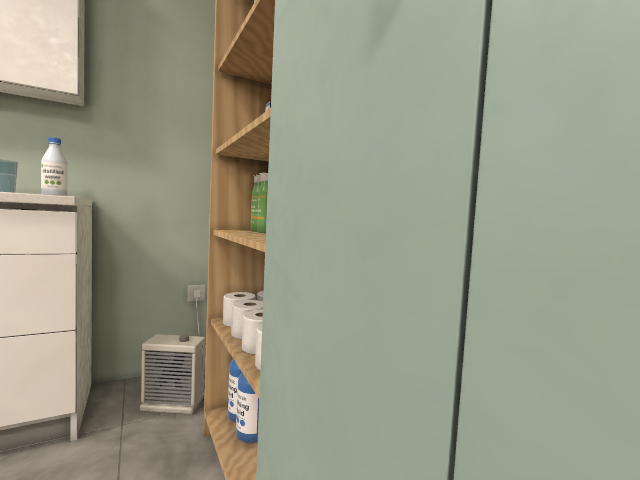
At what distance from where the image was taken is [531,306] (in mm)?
139

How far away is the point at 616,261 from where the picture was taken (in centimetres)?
11.4

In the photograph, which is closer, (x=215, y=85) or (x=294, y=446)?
(x=294, y=446)

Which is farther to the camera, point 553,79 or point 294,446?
point 294,446

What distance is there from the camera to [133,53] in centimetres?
150.2

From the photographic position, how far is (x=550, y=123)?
0.437 feet

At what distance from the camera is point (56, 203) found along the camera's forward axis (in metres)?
1.050

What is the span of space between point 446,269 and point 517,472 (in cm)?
9.3

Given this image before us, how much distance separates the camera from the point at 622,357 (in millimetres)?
113

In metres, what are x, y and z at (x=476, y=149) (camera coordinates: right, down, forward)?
(0.078, -0.045, 0.165)

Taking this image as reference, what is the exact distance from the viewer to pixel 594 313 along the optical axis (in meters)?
0.120

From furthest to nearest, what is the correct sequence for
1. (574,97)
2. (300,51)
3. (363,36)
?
(300,51) → (363,36) → (574,97)

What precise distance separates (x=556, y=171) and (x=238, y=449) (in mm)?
1164

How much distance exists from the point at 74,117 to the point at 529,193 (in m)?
1.787

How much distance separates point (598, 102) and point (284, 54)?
33.7 cm

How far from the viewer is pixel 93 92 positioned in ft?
4.735

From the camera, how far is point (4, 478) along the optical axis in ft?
3.232

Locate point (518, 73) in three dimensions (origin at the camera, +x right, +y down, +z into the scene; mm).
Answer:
(87, -73, 145)

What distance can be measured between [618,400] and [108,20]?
196.7 centimetres

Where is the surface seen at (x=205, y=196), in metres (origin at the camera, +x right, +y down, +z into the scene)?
(-0.590, -0.224, 1.703)

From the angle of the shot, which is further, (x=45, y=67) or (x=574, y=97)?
(x=45, y=67)

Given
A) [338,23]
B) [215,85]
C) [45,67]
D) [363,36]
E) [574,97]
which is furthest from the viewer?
[45,67]

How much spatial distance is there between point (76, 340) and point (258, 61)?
1.118m
